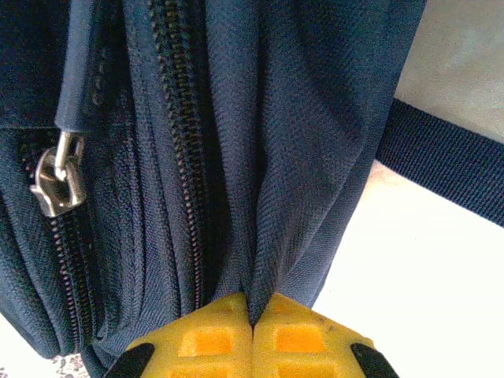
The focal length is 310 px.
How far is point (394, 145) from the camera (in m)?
0.111
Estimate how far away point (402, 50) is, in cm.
9.0
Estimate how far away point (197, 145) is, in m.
0.081
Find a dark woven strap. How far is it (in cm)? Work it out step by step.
Pixel: (449, 157)
Endpoints: (434, 192), (466, 129)
Size in the image = √((466 - 434)² + (192 - 129)²) = 71 px
True size ≈ 2.3 cm
Depth = focal length × true size / size in the image = 310 × 2.3 / 71 = 10.0 cm
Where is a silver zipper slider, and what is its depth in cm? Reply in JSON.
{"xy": [55, 185], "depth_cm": 8.6}
